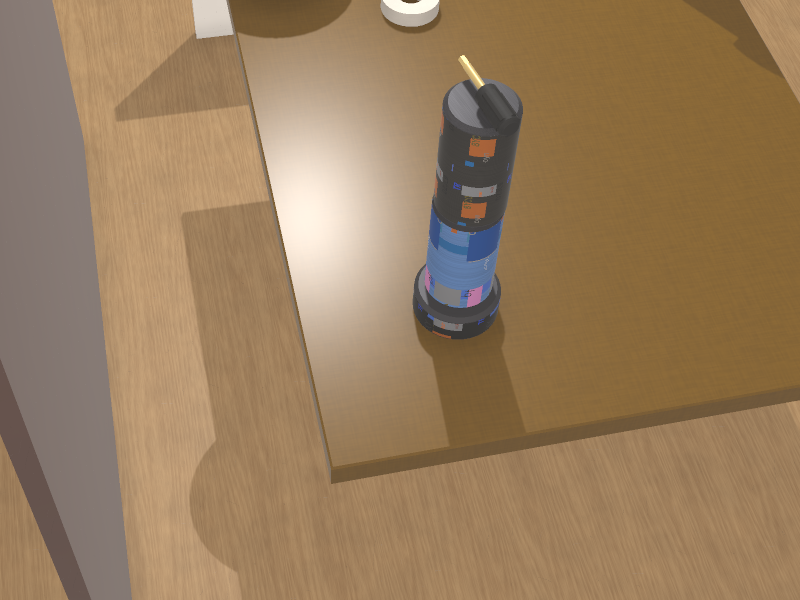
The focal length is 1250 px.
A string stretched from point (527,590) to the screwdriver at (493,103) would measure 0.93 metres.
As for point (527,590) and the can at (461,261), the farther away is point (527,590).
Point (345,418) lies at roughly 1.16 metres from the camera.
